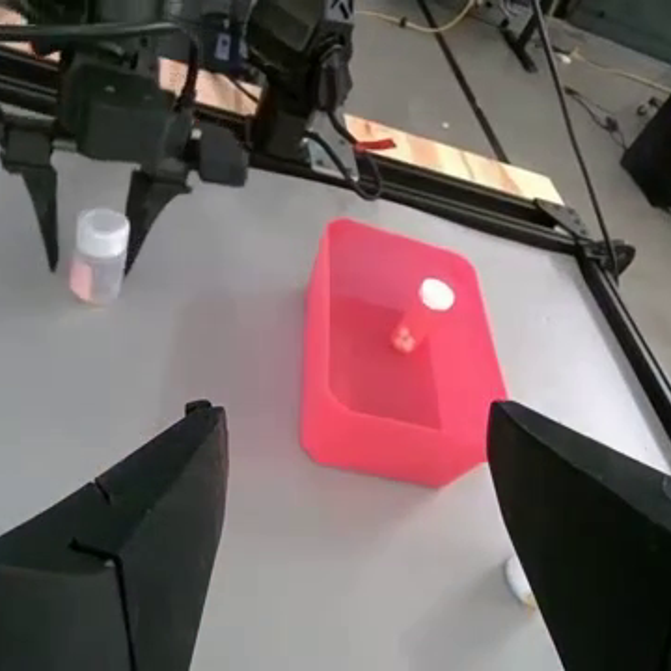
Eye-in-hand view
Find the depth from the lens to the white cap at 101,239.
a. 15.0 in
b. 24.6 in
a
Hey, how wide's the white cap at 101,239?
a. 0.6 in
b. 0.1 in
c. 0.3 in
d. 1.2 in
d
